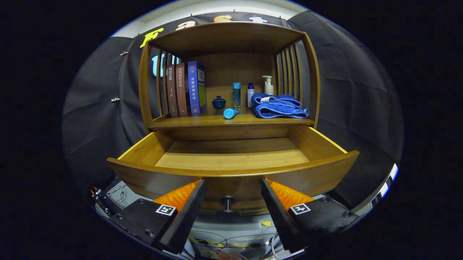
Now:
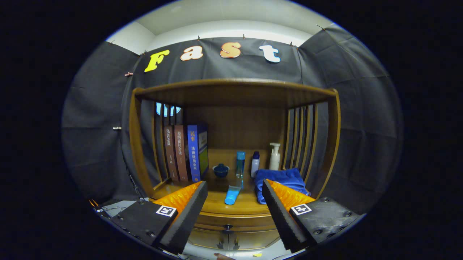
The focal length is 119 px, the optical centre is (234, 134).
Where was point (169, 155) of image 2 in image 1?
[170, 89]
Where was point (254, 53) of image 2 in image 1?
[244, 19]
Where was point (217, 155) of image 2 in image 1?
[214, 92]
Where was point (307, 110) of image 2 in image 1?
[289, 50]
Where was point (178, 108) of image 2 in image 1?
[178, 58]
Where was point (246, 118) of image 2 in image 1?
[239, 60]
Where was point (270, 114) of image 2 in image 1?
[260, 57]
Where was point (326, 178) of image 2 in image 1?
[316, 90]
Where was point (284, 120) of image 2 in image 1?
[274, 62]
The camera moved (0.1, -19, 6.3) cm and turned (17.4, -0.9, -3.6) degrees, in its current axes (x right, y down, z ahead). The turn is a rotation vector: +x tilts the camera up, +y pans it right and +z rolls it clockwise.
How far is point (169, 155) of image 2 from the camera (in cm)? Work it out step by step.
In image 1: (170, 89)
Lens distortion: too large to triangulate
Depth ≈ 39.9 cm
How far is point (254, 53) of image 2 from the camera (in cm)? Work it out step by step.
In image 1: (244, 19)
Lens distortion: too large to triangulate
Depth ≈ 86.9 cm
